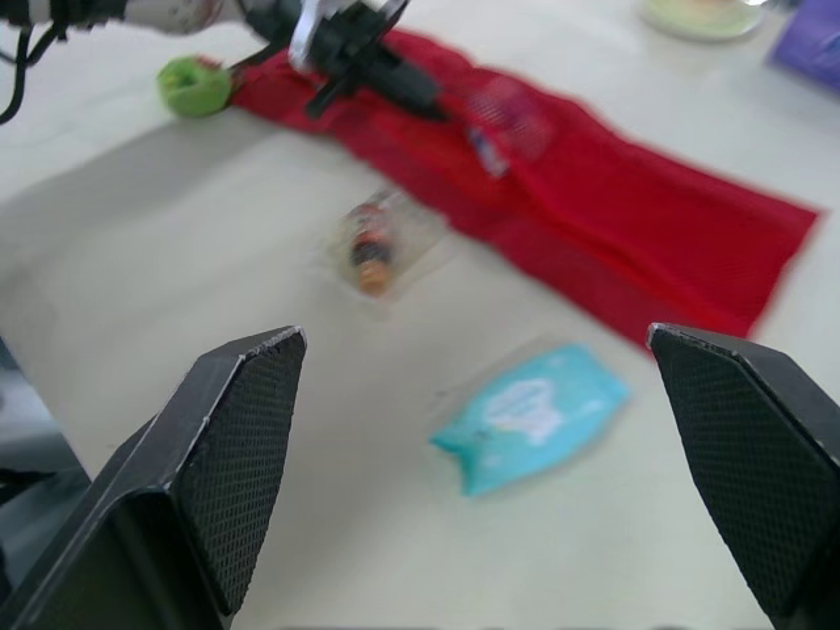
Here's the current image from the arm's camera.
the green roll est. width:
2.3 inches
